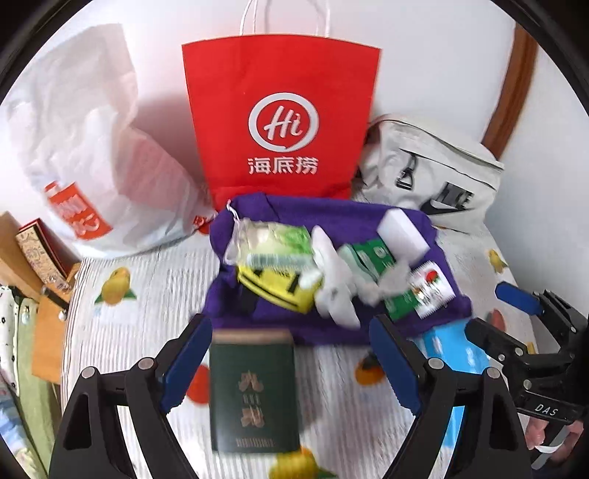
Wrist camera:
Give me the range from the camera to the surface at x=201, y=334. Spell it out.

Ten centimetres.

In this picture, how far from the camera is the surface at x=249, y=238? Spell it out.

Twenty-five centimetres.

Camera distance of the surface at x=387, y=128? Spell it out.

Thirty-one centimetres.

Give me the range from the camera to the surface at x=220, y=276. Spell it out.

Twenty-five centimetres.

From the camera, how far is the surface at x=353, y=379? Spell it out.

Twenty-three centimetres.

